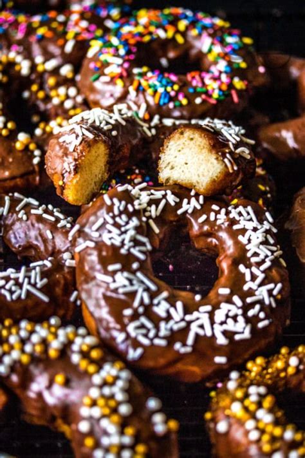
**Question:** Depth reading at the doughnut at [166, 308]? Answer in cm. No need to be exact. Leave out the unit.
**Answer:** 34

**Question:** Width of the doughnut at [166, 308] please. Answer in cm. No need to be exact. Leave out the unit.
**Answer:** 8

